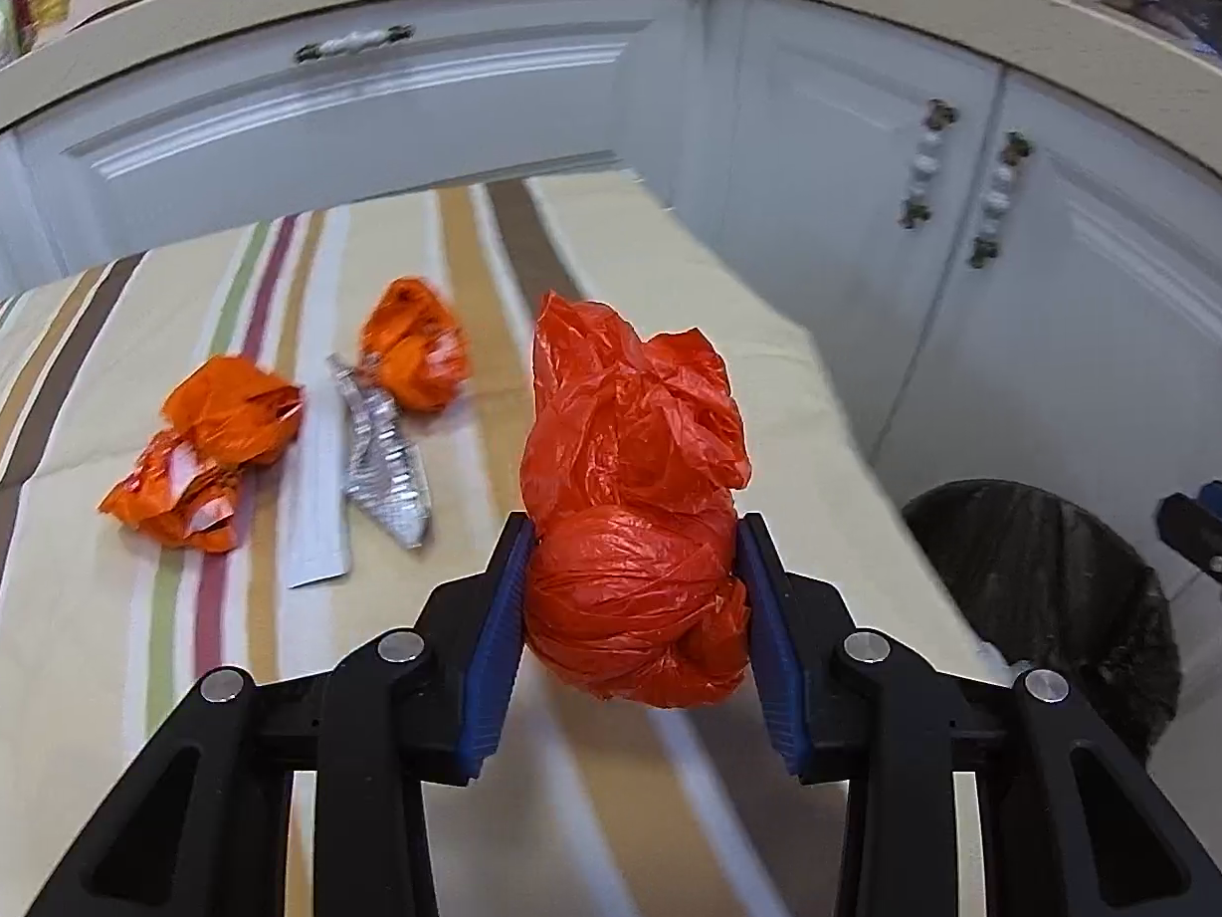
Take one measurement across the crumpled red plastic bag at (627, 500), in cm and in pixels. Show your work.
Actual span ≈ 4.0 cm
Edge pixels: (522, 499), (733, 502)
Span in the image = √((733 - 522)² + (502 - 499)²) = 211 px
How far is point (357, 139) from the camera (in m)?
0.56
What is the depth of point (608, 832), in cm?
11.8
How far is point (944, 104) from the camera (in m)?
0.41
